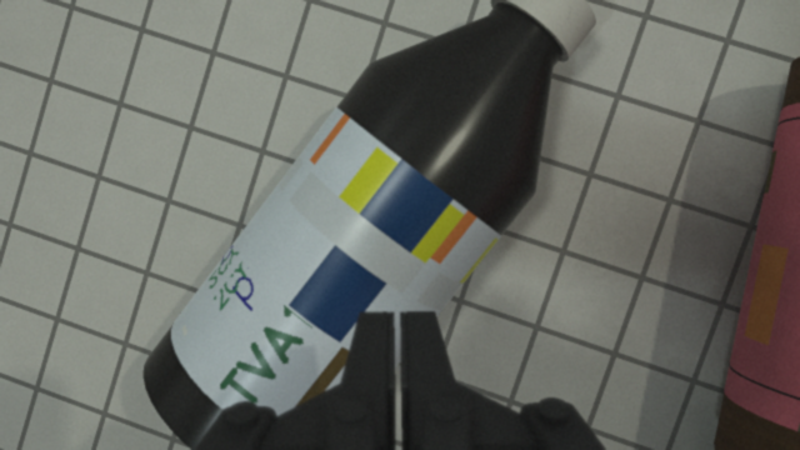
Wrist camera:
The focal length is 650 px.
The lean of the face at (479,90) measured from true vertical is 60°.
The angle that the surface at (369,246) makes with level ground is 9°.
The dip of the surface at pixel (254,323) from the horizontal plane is 14°.
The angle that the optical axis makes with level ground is 84°.
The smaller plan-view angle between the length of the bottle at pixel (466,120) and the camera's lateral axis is 52°.
